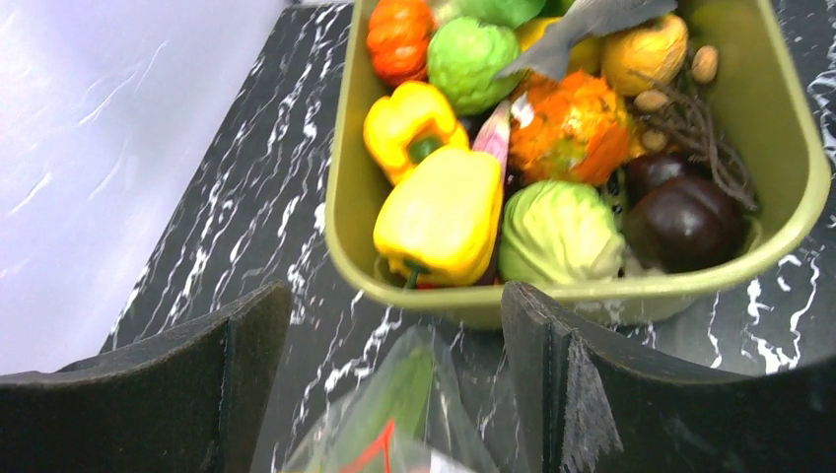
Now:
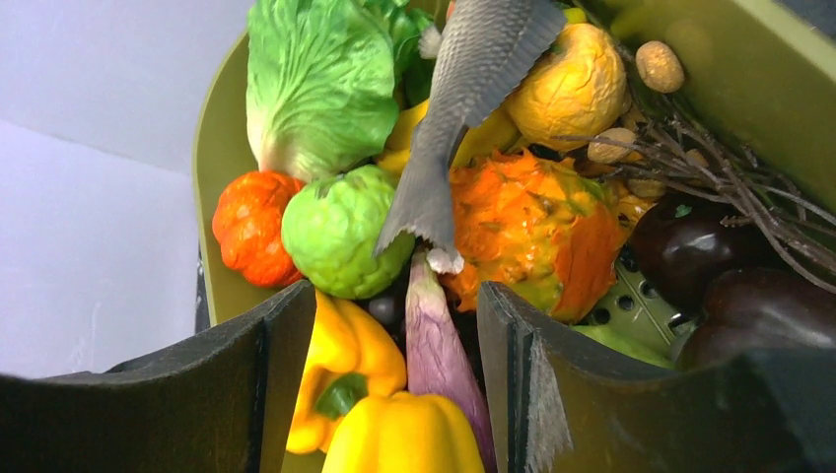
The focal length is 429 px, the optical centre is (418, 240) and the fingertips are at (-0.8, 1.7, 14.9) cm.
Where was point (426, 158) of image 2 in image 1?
[559, 36]
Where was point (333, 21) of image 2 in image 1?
out of view
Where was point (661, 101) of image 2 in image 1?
[690, 90]
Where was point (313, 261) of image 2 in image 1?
[451, 63]
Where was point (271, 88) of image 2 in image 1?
out of view
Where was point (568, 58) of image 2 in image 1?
[661, 32]
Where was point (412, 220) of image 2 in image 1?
[536, 64]
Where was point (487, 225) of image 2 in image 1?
[566, 98]
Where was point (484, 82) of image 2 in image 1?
[614, 14]
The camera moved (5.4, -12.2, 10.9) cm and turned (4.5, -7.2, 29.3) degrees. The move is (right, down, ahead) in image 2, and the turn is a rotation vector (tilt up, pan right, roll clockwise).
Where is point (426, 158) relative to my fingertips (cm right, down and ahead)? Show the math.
Same point in image 1: (559, 36)
Lens distortion: small
Without the rotation = (559, 36) rotated by (-4.5, 7.2, -29.3) degrees = (501, 13)
Shift in y = 13 − 158 = -145 px
Pixels from centre = 13 − 240 = -227 px
Depth = (focal length × move down − pixels from centre × move ahead) / shift = (429 × (-12.2) − (-227) × 10.9) / (-145) = (-5233.8 − (-2474.3)) / (-145) = -2759.5 / (-145) = 19.0 cm
Right of the camera = (x − centre x) × depth / focal length = (426 − 418) × 19.0 / 429 = 0.4 cm
Down from the camera = (y − centre y) × depth / focal length = (158 − 240) × 19.0 / 429 = -3.6 cm
From the fingertips = (right, down, depth) − fingertips = (0.4, -3.6, 19.0) − (-0.8, 1.7, 14.9) = (1.2, -5.3, 4.1) cm
Between the fingers? no
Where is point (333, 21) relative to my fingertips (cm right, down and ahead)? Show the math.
Same point in image 1: out of view, so can't triangulate
Depth by eye ≈ 22.3 cm
Right of the camera = (x − centre x) × depth / focal length = (333 − 418) × 22.3 / 429 = -4.4 cm
Down from the camera = (y − centre y) × depth / focal length = (21 − 240) × 22.3 / 429 = -11.4 cm
From the fingertips = (right, down, depth) − fingertips = (-4.4, -11.4, 22.3) − (-0.8, 1.7, 14.9) = (-3.6, -13.1, 7.4) cm
Between the fingers? no
